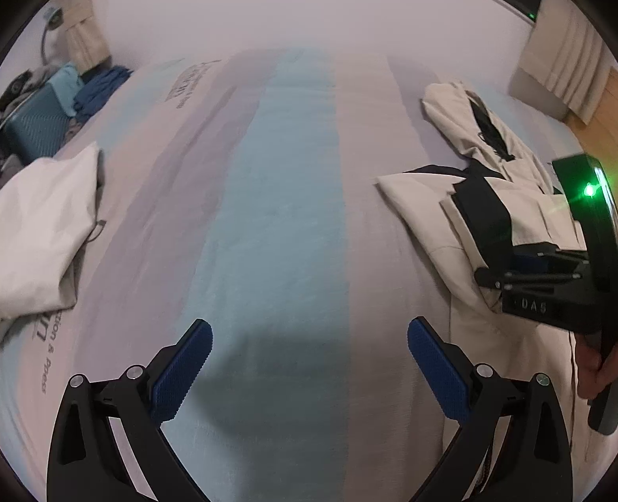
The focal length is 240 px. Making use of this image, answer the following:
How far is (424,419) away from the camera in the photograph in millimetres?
157

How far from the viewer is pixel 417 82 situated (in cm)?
50.0

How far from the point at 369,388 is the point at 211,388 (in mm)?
133

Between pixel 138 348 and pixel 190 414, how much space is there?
82 millimetres

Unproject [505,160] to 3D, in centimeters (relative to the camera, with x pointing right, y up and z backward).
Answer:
(37.8, 17.5, -33.3)

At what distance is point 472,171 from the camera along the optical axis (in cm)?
29.6

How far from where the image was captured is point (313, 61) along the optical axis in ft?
1.75

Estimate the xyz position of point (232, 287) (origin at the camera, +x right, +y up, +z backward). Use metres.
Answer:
(-0.073, -0.035, -0.226)

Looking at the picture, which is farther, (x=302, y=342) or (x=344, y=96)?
(x=344, y=96)

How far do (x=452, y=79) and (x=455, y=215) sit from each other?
0.66 meters

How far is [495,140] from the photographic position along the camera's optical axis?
0.37 metres

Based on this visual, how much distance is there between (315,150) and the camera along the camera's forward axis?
13.53 inches

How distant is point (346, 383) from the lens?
180 mm

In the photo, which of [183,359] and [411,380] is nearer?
[183,359]

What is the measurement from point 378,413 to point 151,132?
593 mm

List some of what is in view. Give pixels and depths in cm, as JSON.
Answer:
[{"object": "cream jacket", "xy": [438, 218], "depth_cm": 24.2}]

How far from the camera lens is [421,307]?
217 millimetres

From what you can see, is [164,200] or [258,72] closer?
[164,200]
